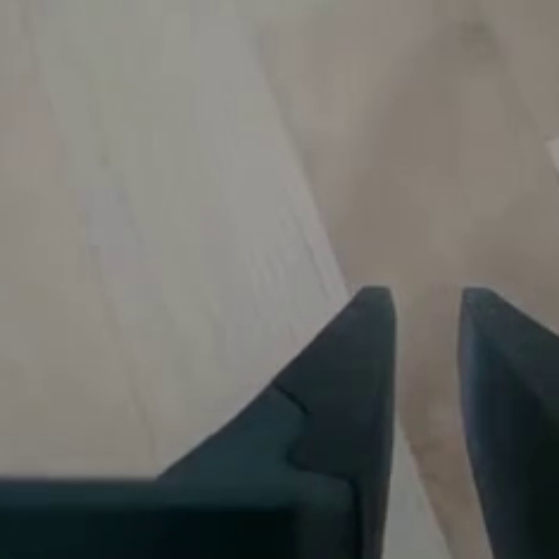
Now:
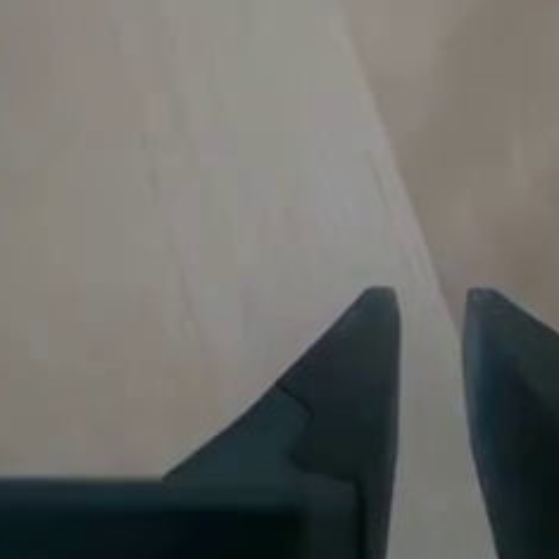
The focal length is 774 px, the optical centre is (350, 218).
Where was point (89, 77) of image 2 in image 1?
[29, 154]
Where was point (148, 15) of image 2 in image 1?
[86, 93]
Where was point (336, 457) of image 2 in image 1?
on the gripper
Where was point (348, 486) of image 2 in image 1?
on the gripper
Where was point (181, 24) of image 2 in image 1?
[117, 102]
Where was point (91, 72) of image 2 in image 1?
[31, 150]
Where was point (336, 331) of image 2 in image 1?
on the gripper
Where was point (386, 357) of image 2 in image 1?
on the gripper
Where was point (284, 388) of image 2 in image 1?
on the gripper
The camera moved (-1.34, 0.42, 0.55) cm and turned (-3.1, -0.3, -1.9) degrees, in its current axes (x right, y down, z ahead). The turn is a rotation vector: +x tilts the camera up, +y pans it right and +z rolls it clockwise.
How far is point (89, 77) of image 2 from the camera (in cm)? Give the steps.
Match in image 1: (29, 154)
Lens distortion: small
Without the rotation = (29, 154) rotated by (3.1, 0.3, 1.9) degrees = (35, 101)
Disparity in x = 35 - 89 = -54 px
Pixels from centre = 35 - 350 = -315 px
Depth = (focal length · move right - pixels from centre · move ahead) / disparity = (774 · (-1.34) - (-315) · 0.55) / (-54) = (-1037.16 - (-173.25)) / (-54) = -863.91 / (-54) = 16.0 cm
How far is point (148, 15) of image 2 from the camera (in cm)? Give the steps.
Match in image 1: (86, 93)
Lens distortion: small
Without the rotation = (86, 93) rotated by (3.1, 0.3, 1.9) degrees = (93, 41)
Disparity in x = 93 - 148 = -55 px
Pixels from centre = 93 - 350 = -257 px
Depth = (focal length · move right - pixels from centre · move ahead) / disparity = (774 · (-1.34) - (-257) · 0.55) / (-55) = (-1037.16 - (-141.35)) / (-55) = -895.81 / (-55) = 16.3 cm
